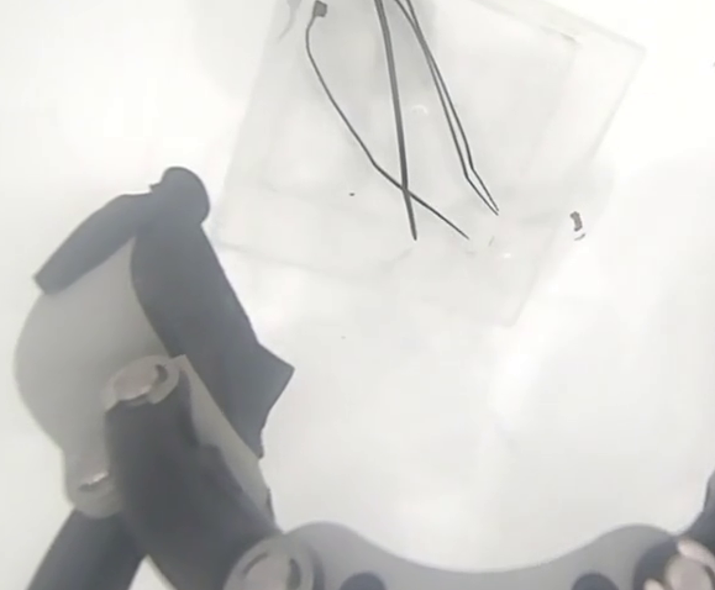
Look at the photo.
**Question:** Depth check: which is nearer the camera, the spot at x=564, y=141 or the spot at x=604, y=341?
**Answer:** Closer: the spot at x=564, y=141

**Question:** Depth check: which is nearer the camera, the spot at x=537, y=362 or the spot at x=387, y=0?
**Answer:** Closer: the spot at x=387, y=0

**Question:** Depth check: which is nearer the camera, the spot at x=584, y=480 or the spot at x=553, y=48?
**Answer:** Closer: the spot at x=553, y=48

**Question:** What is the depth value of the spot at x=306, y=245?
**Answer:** Somewhere near 206mm.

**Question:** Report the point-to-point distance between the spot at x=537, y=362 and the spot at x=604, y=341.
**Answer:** Somewhere around 30mm.

